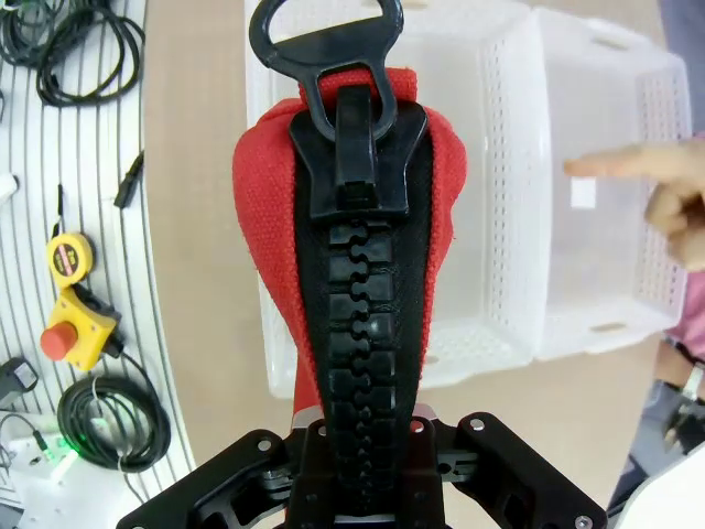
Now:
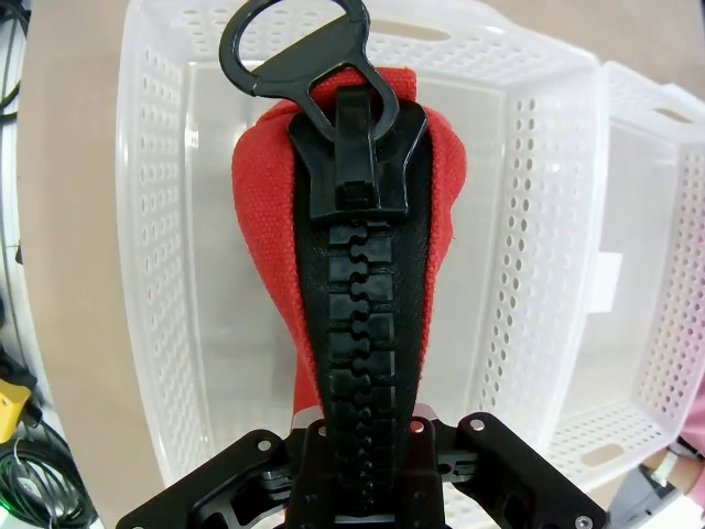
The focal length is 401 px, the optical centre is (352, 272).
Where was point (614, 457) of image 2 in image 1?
[620, 328]
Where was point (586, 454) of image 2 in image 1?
[593, 327]
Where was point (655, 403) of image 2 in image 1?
[655, 295]
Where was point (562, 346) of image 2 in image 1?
[538, 199]
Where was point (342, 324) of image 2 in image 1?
on the gripper
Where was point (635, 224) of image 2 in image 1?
[603, 138]
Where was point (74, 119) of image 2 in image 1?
[188, 76]
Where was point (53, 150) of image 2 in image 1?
[173, 96]
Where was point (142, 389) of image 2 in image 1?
hidden
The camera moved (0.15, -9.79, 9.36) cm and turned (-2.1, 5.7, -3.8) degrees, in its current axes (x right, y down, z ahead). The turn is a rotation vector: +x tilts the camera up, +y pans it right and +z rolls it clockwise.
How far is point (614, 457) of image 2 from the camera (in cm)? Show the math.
Same point in image 1: (620, 328)
Lens distortion: too large to triangulate
Depth by eye ≈ 26.6 cm
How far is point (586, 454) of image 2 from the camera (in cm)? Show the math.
Same point in image 1: (593, 327)
Lens distortion: too large to triangulate
Depth by eye ≈ 27.1 cm
